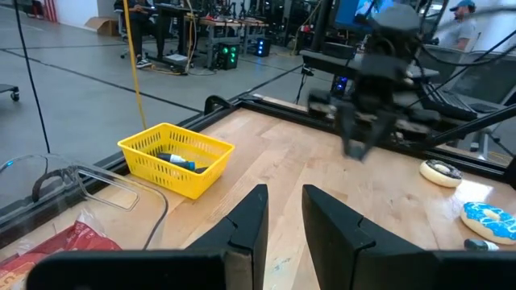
In the image, the yellow basket seen at (x=165, y=138) is, relative to the doughnut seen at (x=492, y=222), on the left.
the on-screen vertical direction for getting the doughnut to the yellow basket seen at (x=165, y=138) is up
